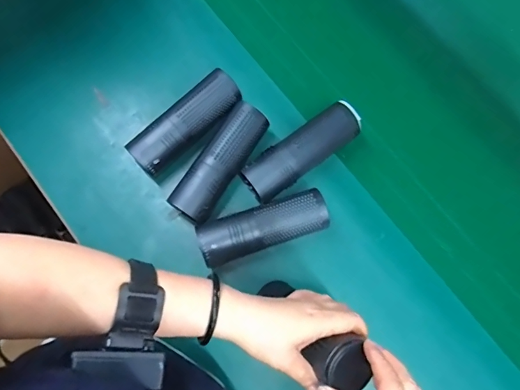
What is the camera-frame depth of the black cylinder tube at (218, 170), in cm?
54.2
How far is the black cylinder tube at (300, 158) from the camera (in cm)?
54.5
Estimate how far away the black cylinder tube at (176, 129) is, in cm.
55.3
